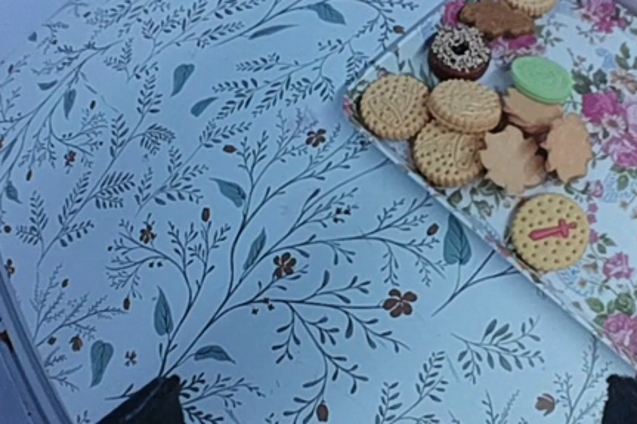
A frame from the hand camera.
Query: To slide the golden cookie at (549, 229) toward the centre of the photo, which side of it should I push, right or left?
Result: right
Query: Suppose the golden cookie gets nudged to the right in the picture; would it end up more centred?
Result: no
